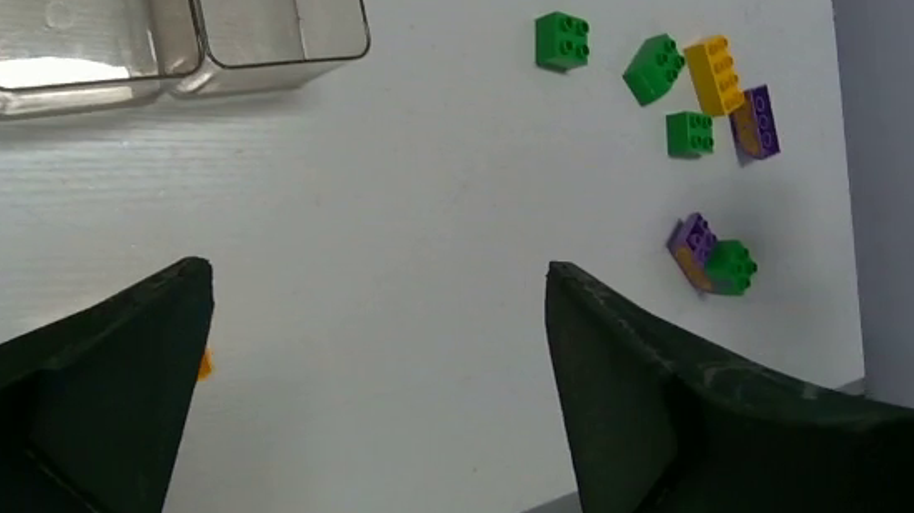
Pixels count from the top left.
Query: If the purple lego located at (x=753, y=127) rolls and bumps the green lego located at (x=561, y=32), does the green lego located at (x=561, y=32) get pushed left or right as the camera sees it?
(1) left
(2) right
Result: 1
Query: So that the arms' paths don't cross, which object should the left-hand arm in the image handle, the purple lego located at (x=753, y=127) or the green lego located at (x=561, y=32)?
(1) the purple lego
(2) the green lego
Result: 2
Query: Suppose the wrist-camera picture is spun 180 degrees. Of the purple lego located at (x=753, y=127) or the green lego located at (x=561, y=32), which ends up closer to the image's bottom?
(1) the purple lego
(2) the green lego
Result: 2
